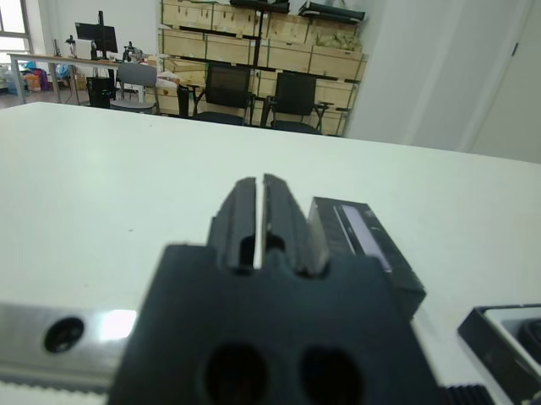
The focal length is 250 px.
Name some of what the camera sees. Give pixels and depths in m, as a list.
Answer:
- lid [363, 244]: 0.181 m

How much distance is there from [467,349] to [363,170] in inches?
12.68

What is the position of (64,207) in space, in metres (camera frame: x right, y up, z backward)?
(-0.172, -0.003, -0.221)

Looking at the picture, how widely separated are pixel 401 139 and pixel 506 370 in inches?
105.92

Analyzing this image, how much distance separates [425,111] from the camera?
2222 millimetres

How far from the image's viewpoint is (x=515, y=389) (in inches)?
4.40

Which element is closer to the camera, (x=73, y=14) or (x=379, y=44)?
(x=379, y=44)

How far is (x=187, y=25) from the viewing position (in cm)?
249.3

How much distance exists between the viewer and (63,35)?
3085 millimetres

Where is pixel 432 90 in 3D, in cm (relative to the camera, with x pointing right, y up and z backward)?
(151.5, 99.0, -214.8)

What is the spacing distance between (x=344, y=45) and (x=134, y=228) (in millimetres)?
3081

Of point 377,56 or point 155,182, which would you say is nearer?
point 155,182

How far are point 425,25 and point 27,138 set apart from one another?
2779 mm

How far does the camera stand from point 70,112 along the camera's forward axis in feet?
1.71

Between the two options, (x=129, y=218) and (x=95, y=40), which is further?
(x=95, y=40)

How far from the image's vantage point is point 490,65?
6.325 ft

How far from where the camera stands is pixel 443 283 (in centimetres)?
19.5

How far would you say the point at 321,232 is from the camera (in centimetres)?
19.3
